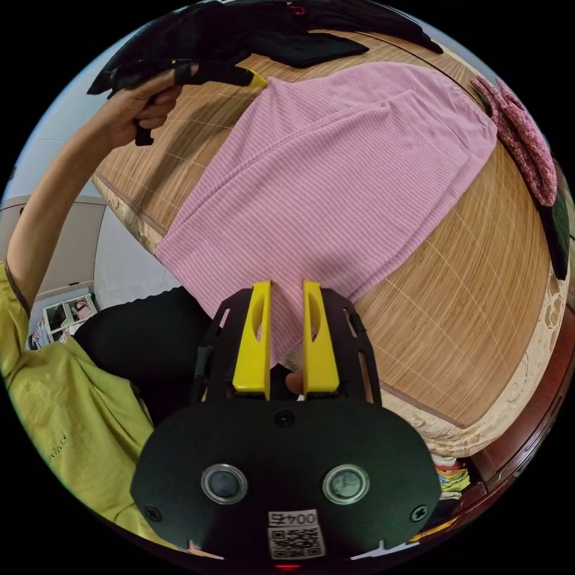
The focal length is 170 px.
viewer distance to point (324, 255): 209 mm
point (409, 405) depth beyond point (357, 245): 53 mm
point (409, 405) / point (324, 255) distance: 368 mm
